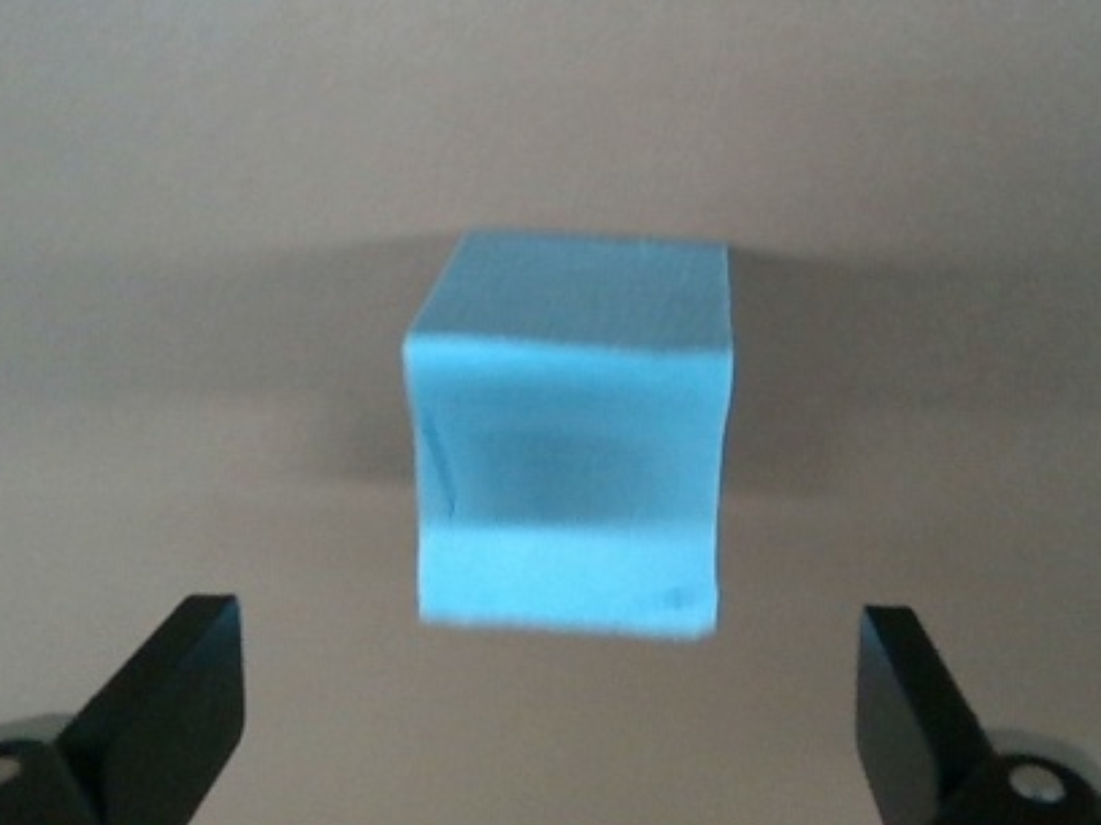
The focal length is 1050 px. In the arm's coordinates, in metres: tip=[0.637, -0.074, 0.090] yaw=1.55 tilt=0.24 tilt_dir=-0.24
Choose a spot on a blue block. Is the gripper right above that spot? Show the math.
Blue block: at (566, 434)
Where the gripper would land: (568, 563)
Offset right in the picture ≈ 0.000 m
Offset up in the picture ≈ 0.026 m
Picture right, in the arm's axes = (cos(yaw), sin(yaw)) = (cos(1.55), sin(1.55)) = (0.021, 1.000)
Picture up, in the arm's axes = (-sin(yaw), cos(yaw)) = (-1.000, 0.021)
Move = offset right × picture right + offset up × picture up = 0.000 × (0.021, 1.000) + 0.026 × (-1.000, 0.021) = (-0.026, 0.001) m
Target = tip + move = (0.637, -0.074) + (-0.026, 0.001) = (0.611, -0.073) m
Length of the move = √((-0.026)² + 0.001²) = 0.026 m
Lined up (within 0.02 m)? 0.026 ≥ 0.02, so no
